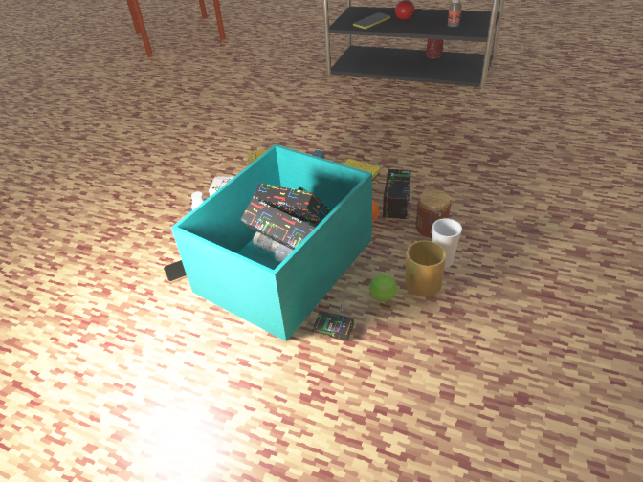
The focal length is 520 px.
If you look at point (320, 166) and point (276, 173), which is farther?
point (276, 173)

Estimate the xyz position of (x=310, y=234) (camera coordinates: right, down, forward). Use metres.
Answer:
(-0.024, -0.013, 1.123)

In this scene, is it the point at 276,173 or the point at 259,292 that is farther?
the point at 276,173

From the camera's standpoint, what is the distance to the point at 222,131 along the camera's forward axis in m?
1.929

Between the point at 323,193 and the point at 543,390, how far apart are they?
701 mm

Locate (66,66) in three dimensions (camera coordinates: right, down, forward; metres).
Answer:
(-1.280, -0.877, 2.530)

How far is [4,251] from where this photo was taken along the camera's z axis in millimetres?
1488

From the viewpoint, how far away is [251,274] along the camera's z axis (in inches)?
43.06

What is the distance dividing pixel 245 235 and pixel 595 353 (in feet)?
2.864

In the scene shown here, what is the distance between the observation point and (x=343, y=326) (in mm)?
1178

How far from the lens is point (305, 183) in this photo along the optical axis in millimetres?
1424

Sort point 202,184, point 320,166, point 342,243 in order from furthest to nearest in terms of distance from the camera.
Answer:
1. point 202,184
2. point 320,166
3. point 342,243

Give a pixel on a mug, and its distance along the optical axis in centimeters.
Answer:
(421, 274), 121.8 centimeters

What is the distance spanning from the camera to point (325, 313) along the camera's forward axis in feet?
3.969

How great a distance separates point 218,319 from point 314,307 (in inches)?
9.21

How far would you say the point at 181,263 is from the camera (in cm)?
139.0

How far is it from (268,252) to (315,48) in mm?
1415

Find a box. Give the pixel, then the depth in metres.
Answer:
[396,194], 1.448 metres

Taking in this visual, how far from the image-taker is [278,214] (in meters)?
1.200

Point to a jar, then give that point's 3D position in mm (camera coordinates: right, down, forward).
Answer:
(432,210), at (284, -78, 1359)
